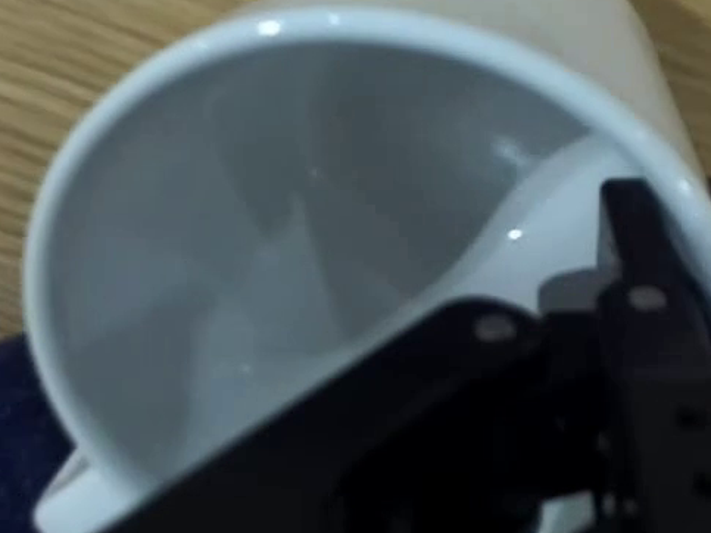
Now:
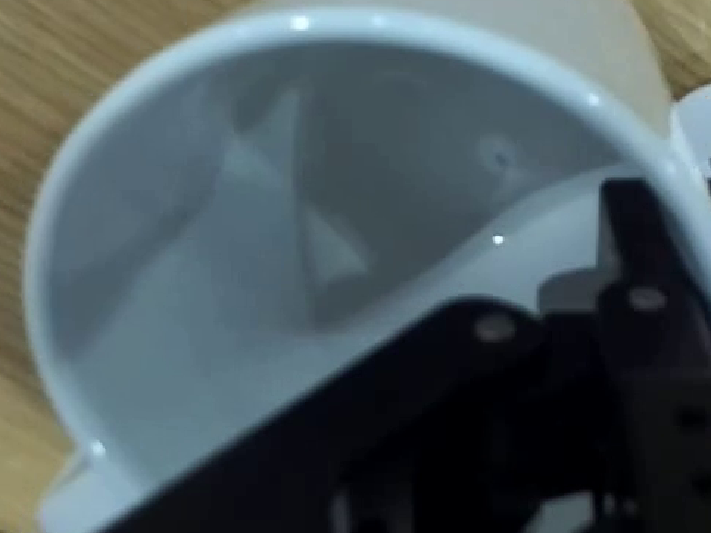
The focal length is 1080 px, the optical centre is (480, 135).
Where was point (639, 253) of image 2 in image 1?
on the gripper
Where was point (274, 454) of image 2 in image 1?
on the gripper
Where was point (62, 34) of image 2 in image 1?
out of view
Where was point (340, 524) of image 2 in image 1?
on the gripper
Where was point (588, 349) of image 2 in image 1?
on the gripper
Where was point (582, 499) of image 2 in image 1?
on the gripper
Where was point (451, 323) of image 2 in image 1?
on the gripper
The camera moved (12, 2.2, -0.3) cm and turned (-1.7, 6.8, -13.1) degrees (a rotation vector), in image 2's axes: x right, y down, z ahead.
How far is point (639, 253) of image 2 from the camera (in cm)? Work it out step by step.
Match in image 1: it moves with the camera, so can't triangulate
Depth ≈ 14.0 cm
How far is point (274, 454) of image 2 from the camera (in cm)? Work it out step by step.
Match in image 1: it moves with the camera, so can't triangulate
Depth ≈ 9.9 cm
